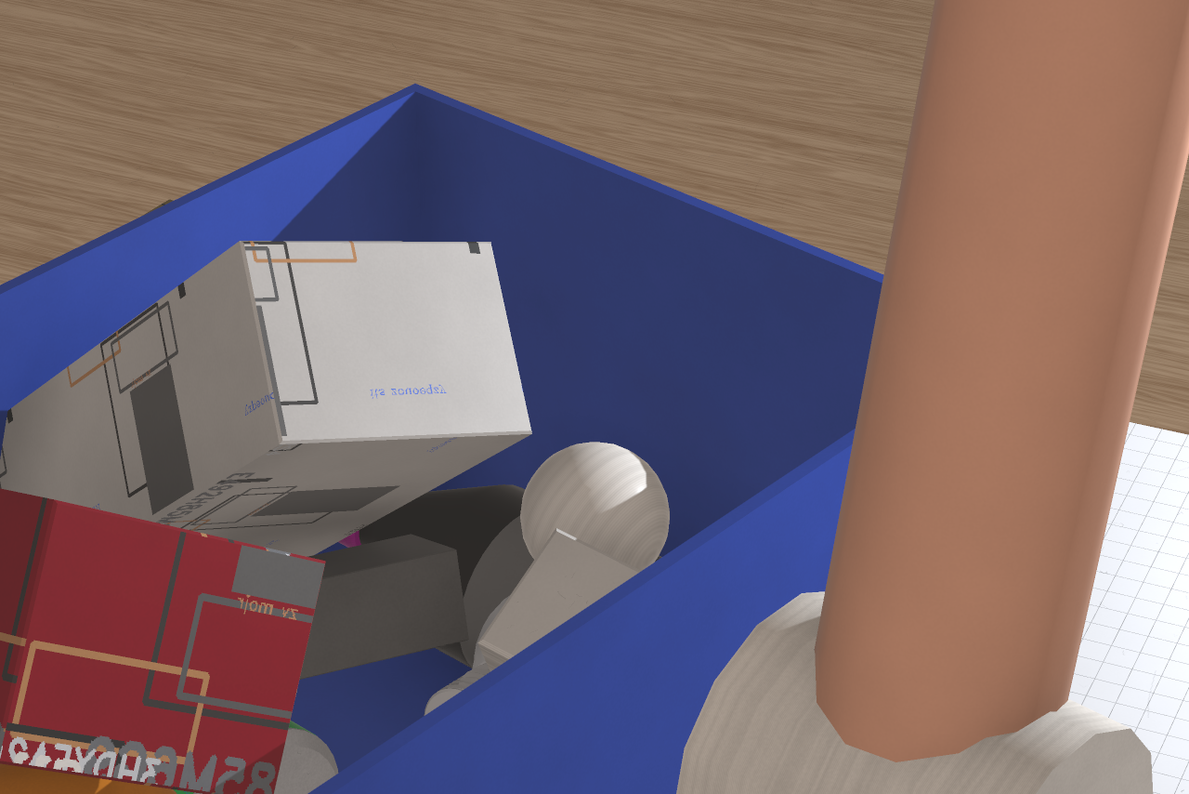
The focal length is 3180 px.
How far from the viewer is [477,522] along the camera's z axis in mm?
1076

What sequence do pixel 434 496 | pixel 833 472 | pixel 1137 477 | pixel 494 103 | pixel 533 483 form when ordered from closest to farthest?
1. pixel 833 472
2. pixel 533 483
3. pixel 434 496
4. pixel 1137 477
5. pixel 494 103

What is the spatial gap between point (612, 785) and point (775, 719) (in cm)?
11.3

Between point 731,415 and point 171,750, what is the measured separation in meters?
0.307

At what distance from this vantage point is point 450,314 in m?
0.936

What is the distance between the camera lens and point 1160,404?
95.76 inches

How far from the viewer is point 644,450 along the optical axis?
3.649ft

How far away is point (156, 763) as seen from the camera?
0.821m

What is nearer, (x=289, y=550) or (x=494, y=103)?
(x=289, y=550)

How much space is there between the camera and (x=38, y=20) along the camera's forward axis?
3029 millimetres

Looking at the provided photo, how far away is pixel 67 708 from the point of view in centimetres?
79.8

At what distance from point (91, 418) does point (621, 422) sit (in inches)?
8.47

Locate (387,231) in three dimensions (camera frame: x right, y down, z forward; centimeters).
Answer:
(-7.4, -5.9, 113.2)

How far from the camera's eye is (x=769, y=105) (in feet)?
9.399

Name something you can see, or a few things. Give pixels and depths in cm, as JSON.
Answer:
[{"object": "ball", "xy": [597, 503], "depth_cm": 96.4}]

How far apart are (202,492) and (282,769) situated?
0.098m

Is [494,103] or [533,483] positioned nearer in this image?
[533,483]

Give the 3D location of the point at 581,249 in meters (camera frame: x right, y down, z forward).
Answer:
(-0.005, -0.051, 1.091)
